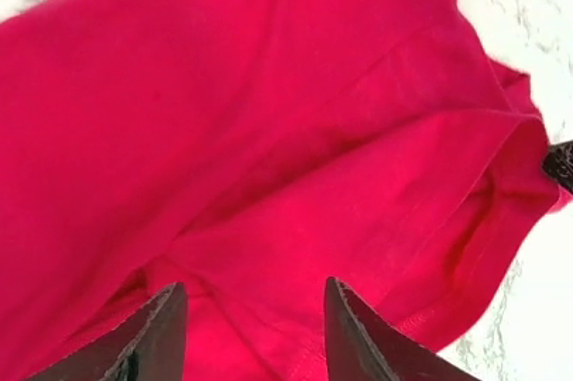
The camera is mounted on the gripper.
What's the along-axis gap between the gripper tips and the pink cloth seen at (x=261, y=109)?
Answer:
about 117 mm
